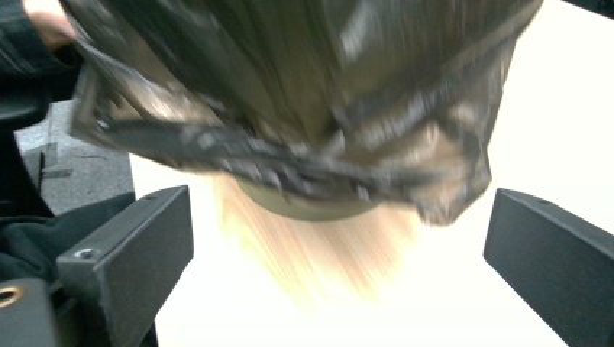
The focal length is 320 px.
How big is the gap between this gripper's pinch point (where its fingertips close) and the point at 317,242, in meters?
0.123

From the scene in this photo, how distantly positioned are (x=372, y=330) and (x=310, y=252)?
0.208ft

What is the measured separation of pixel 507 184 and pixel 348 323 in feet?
0.552

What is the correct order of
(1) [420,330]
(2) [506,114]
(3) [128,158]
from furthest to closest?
(3) [128,158]
(2) [506,114]
(1) [420,330]

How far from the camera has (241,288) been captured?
0.686 feet

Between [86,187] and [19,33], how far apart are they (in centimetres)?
98.2

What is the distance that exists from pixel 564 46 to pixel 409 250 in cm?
34.2

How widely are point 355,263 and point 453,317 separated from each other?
0.067 m

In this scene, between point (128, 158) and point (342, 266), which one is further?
point (128, 158)

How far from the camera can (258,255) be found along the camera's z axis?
22.3 centimetres

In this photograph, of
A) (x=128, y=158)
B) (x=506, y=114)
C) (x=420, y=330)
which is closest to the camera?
(x=420, y=330)

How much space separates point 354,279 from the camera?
209 millimetres

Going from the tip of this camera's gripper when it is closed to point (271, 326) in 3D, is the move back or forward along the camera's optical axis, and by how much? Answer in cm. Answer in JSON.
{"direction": "forward", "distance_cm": 8.1}

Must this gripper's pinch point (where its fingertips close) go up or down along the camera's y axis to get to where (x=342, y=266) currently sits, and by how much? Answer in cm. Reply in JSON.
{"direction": "down", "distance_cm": 5.7}

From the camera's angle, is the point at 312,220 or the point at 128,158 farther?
the point at 128,158

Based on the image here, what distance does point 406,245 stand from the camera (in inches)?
8.74

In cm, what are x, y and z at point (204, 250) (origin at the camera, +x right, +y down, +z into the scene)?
(-7.3, 5.6, 22.7)

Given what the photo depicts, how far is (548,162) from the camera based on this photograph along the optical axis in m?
0.261

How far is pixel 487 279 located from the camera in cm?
20.3

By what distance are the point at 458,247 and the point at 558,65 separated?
27.4 cm

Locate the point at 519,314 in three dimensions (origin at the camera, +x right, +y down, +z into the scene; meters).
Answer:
(0.129, 0.086, 0.189)

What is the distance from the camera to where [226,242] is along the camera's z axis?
0.231 metres

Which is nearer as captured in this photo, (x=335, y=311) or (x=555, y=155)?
(x=335, y=311)

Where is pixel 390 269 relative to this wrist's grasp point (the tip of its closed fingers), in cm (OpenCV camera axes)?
(4.8, 5.8, 9.9)

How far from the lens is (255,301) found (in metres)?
0.203

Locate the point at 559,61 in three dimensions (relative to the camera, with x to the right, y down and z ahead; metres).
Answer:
(0.284, -0.126, 0.350)

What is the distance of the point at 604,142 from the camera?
0.272 meters
